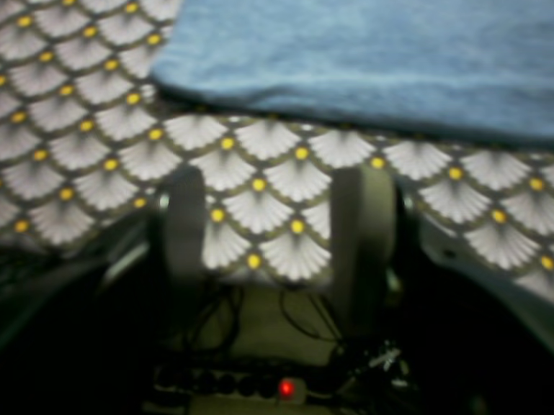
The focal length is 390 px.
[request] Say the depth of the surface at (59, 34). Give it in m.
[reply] 0.229
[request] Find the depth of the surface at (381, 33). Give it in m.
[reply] 0.224
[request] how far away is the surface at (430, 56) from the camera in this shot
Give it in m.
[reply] 0.220
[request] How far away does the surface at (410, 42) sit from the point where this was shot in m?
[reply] 0.223
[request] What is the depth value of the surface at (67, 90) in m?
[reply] 0.217
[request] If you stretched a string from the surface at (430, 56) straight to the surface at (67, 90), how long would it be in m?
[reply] 0.203
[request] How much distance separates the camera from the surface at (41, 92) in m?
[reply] 0.217
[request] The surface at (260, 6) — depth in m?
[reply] 0.232
